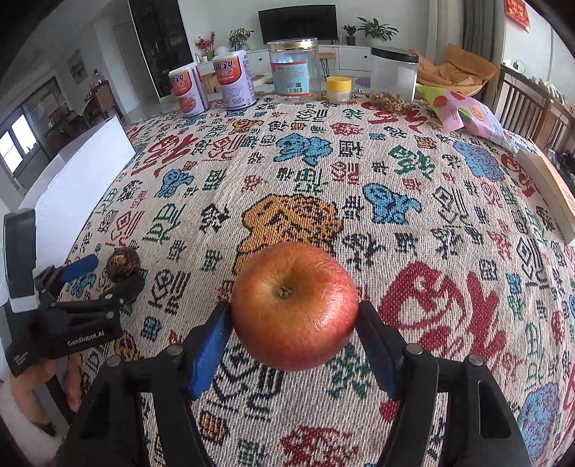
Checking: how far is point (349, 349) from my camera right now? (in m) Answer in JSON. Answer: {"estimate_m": 0.127}
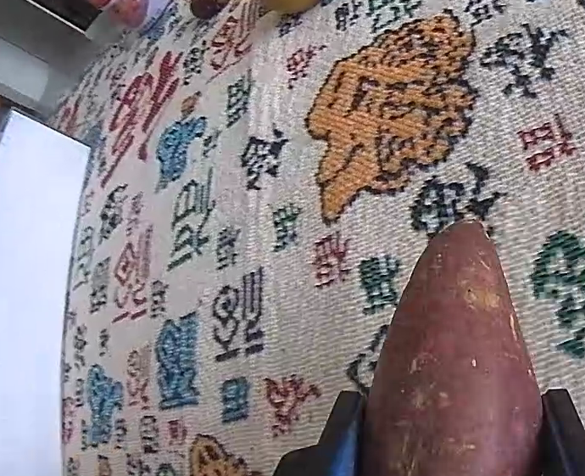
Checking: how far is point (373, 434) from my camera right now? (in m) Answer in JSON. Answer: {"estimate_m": 0.098}
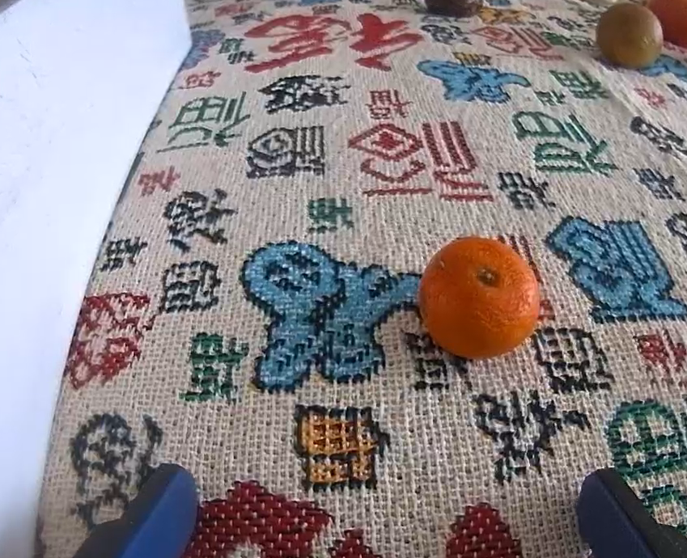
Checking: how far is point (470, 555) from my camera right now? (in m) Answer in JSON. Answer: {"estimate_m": 0.096}
